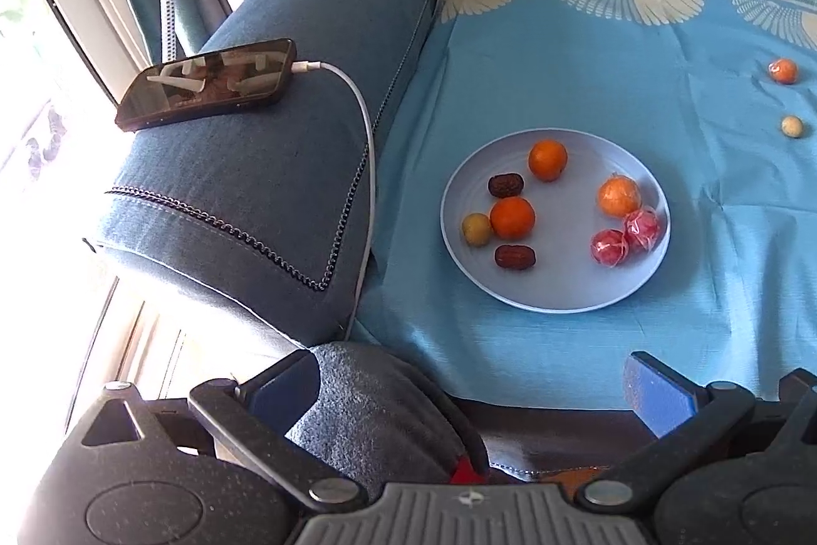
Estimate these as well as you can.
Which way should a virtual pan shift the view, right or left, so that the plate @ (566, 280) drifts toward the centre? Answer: right
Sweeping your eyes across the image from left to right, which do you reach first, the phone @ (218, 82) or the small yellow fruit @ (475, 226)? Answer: the phone
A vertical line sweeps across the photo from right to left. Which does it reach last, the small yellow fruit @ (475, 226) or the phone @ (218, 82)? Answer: the phone
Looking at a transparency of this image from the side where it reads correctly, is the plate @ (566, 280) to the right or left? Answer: right
